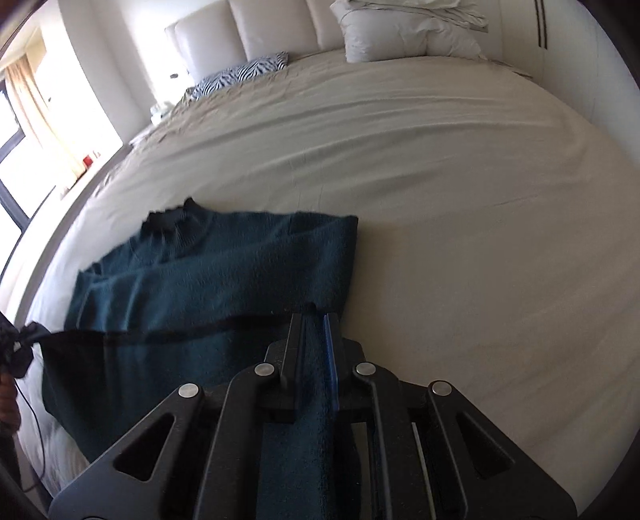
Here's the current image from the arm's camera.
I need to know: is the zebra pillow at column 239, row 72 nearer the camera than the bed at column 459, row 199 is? No.
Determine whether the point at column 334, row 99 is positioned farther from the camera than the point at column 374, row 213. Yes.
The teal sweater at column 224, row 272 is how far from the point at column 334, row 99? 486 millimeters.
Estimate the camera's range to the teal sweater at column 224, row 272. 223 millimeters.
